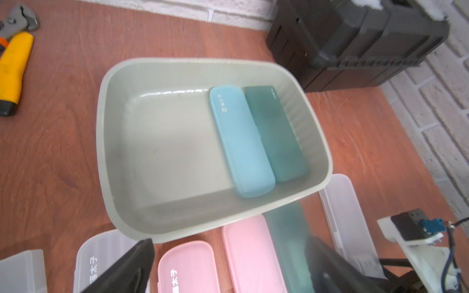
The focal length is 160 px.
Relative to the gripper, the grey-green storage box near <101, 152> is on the left.
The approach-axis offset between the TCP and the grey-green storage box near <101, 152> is 4.4 inches.
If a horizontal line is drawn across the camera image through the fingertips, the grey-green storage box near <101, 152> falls above it.
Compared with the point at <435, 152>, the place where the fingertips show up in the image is lower.
